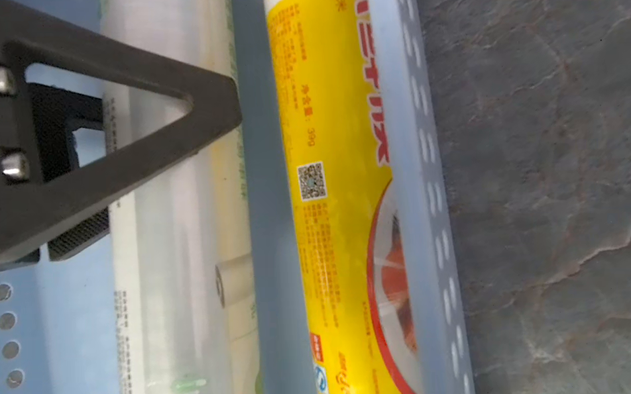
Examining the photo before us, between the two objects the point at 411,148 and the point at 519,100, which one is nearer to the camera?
the point at 411,148

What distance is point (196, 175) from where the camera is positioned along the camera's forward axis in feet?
0.441

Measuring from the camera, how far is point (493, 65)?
0.507ft

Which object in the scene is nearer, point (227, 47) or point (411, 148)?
point (411, 148)

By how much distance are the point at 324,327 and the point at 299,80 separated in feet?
0.231

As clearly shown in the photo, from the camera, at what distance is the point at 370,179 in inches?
5.16

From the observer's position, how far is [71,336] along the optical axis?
9.82 inches

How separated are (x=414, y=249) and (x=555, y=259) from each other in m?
0.088

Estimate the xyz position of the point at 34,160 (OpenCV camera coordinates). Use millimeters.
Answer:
(-64, -8, 102)

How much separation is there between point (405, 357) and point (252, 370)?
0.049 meters

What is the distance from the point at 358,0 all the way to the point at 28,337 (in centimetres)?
24.4

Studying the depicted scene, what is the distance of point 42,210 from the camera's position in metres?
0.100

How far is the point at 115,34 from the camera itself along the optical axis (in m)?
0.138

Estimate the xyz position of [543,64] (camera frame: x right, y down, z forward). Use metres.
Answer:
(0.076, -0.041, 0.148)

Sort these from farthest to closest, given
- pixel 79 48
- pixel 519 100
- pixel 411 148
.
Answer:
pixel 519 100
pixel 79 48
pixel 411 148

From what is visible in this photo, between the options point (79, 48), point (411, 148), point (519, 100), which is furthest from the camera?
point (519, 100)

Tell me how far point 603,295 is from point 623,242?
0.017 metres

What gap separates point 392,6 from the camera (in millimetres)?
87

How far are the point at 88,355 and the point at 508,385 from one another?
0.212 m

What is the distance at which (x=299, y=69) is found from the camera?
0.441ft

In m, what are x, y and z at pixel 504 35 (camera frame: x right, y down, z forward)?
(0.065, -0.052, 0.153)

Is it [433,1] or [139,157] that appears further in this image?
[433,1]

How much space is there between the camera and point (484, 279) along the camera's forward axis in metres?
0.158
